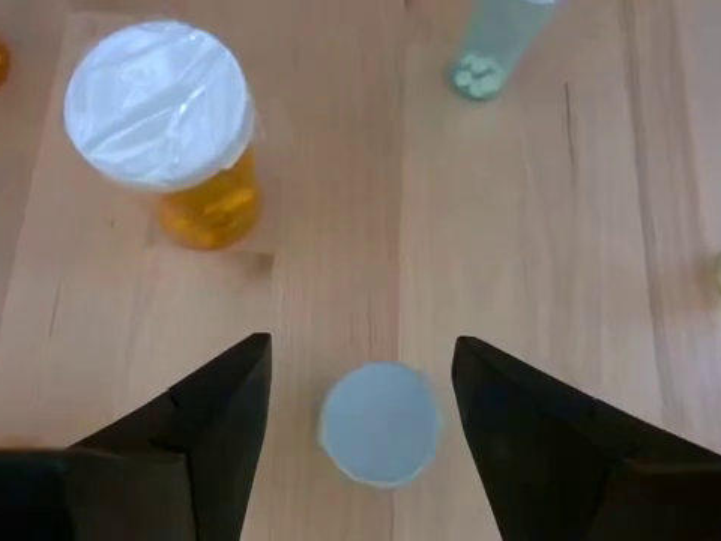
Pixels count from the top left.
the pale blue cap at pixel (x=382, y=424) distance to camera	10.9 cm
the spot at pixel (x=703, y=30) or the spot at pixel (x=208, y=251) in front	the spot at pixel (x=208, y=251)
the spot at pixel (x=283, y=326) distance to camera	17.2 cm
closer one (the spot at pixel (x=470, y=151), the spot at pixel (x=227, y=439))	the spot at pixel (x=227, y=439)
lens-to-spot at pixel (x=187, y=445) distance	5.9 cm
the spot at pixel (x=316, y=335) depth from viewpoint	17.3 cm
